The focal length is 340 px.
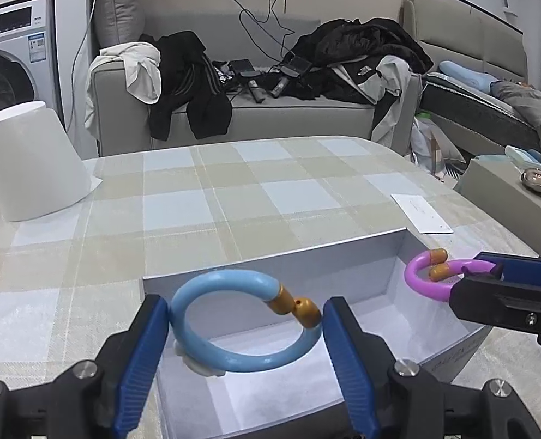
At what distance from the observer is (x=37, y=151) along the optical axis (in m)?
0.292

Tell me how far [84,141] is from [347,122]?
104.5 cm

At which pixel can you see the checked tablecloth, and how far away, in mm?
[232,184], 405 mm

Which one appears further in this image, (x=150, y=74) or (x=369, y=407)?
(x=150, y=74)

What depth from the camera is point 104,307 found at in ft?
0.729

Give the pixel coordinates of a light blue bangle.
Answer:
(188,336)

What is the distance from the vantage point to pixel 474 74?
1.747 m

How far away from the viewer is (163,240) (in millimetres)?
300

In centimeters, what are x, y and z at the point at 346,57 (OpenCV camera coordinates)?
(34.1, -70.1, 131.5)

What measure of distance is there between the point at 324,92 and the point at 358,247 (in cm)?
126.5

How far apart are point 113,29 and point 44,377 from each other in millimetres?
1342

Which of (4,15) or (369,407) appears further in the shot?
(4,15)

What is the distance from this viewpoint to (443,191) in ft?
1.443

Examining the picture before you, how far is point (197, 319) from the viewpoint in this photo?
0.640 ft

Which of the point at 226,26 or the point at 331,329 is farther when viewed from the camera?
the point at 226,26

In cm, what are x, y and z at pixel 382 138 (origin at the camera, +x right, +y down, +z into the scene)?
(48.4, -34.7, 136.6)

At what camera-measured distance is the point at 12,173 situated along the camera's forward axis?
278 millimetres

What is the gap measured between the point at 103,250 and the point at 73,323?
3.52 inches

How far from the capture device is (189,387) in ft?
0.576

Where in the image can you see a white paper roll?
(33, 159)

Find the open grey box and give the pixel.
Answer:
(270, 271)
